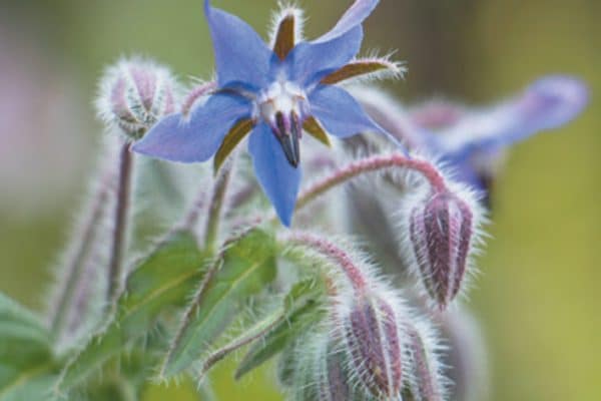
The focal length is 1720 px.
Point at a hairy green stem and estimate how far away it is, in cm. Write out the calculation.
Pixel: (119, 221)
Opposite edges: (111, 301), (127, 144)
Size in the image = √((127 − 111)² + (301 − 144)²) = 158 px
True size ≈ 1.9 cm
Depth = focal length × true size / size in the image = 1720 × 1.9 / 158 = 20.7 cm
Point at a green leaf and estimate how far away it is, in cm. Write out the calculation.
Pixel: (142, 304)
Opposite edges: (62, 390), (194, 238)
Size in the image = √((194 − 62)² + (390 − 238)²) = 201 px
True size ≈ 2.4 cm
Depth = focal length × true size / size in the image = 1720 × 2.4 / 201 = 20.5 cm
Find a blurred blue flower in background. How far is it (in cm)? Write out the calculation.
Pixel: (500, 125)
Opposite edges: (420, 147), (586, 89)
Size in the image = √((586 − 420)² + (147 − 89)²) = 176 px
True size ≈ 2.5 cm
Depth = focal length × true size / size in the image = 1720 × 2.5 / 176 = 24.4 cm
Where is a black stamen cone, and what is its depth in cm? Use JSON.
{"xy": [288, 138], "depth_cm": 18.3}
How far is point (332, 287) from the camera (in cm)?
19.4
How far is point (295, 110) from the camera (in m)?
0.184
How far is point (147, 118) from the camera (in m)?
0.183
